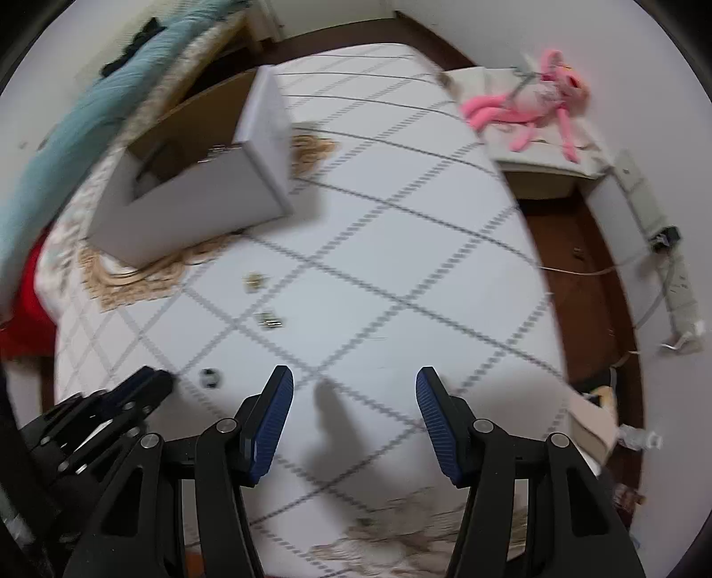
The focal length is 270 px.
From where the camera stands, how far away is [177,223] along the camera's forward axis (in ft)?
0.519

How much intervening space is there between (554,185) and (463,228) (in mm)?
562

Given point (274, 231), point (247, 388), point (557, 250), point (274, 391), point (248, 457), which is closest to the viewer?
point (248, 457)

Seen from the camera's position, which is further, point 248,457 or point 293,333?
point 293,333

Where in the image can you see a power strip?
[681, 285]

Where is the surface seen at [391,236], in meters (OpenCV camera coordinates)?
(0.022, -0.039, 0.160)

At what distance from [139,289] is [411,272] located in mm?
229

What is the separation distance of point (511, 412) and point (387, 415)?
0.067 m

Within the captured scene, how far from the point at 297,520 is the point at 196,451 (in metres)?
0.107

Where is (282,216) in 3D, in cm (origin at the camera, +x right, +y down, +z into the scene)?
(-5.0, -5.9, 17.8)

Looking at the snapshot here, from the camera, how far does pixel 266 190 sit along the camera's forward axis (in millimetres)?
151

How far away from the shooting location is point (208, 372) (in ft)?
0.514

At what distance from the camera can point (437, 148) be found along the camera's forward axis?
0.174 m

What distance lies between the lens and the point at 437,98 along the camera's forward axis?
192 millimetres

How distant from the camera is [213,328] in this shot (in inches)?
6.48

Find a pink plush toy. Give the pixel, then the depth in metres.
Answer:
(530, 107), 0.420 metres

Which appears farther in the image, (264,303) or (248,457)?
(264,303)

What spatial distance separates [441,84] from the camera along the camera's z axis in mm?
203

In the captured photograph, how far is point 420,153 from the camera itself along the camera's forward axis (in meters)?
0.175
